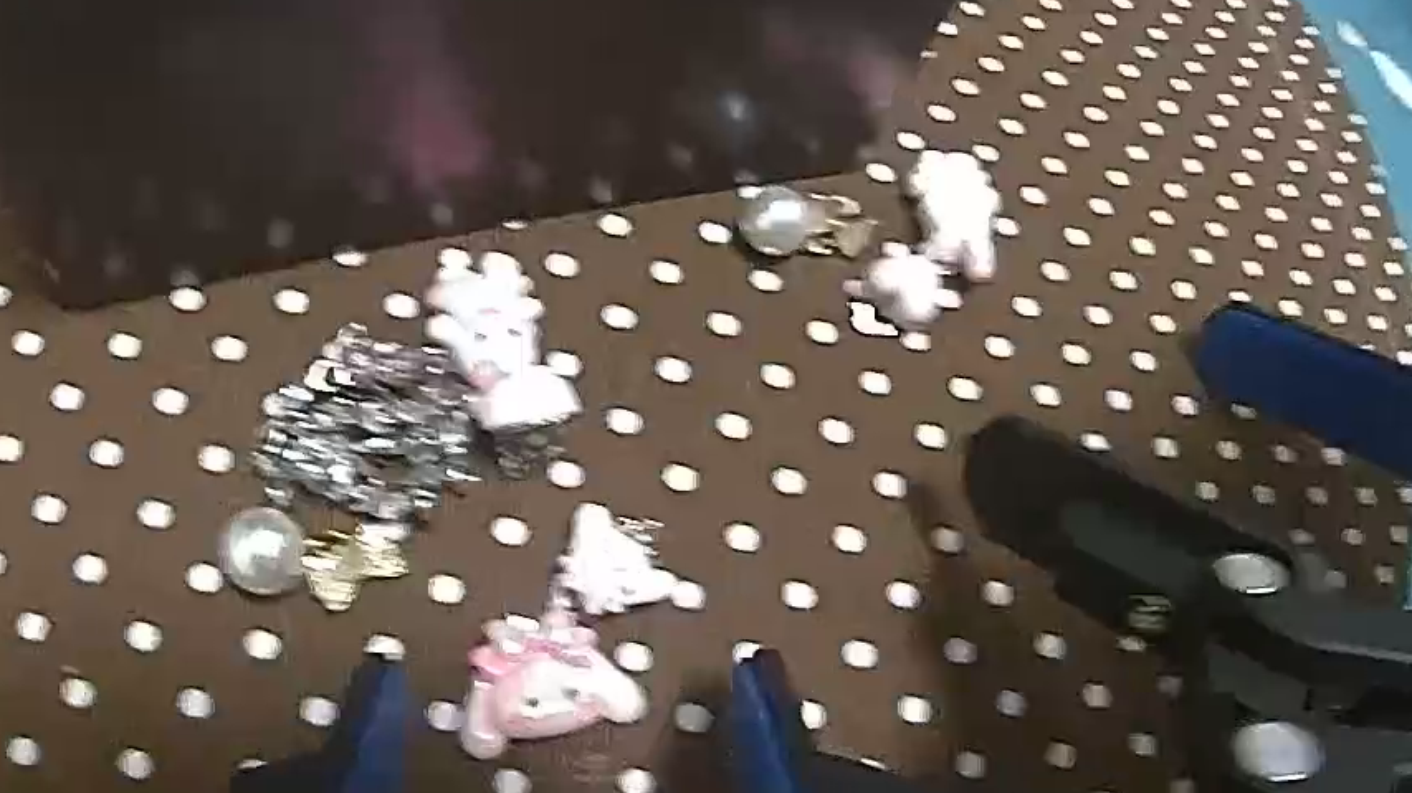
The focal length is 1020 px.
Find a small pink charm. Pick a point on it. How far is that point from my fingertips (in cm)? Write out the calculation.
Where the fingertips would meet: at (577, 692), depth ≈ 13.1 cm
Small pink charm: at (541, 678), depth ≈ 12.9 cm
Ahead = object depth - fingertip depth = 12.9 - 13.1 = -0.2 cm
Right of the fingertips ≈ -0.5 cm
Down from the fingertips ≈ -0.2 cm
Straight-line distance = √(ahead² + right² + down²) = √((-0.2)² + (-0.5)² + (-0.2)²) = 0.6 cm
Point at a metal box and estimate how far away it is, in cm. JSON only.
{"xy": [238, 0], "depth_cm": 10.3}
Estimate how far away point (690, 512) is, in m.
0.146
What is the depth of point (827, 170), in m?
0.174
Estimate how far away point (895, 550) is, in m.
0.149
